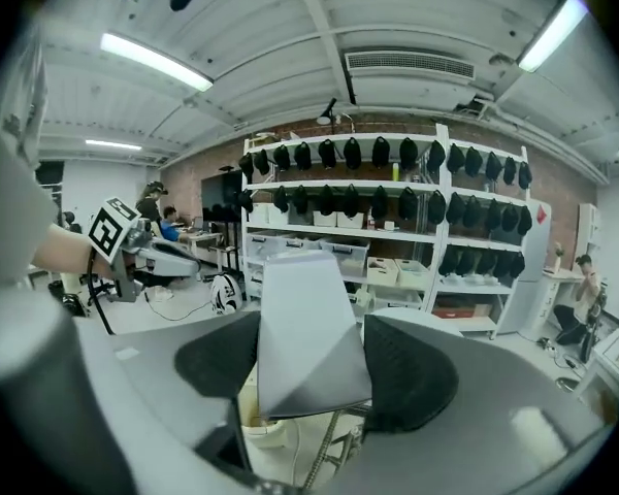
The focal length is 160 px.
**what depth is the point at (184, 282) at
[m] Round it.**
2.3

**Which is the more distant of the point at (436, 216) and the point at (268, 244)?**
point at (268, 244)

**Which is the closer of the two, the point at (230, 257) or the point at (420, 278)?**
point at (420, 278)

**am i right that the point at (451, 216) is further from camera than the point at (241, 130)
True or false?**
false

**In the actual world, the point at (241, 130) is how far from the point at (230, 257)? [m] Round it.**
2.2

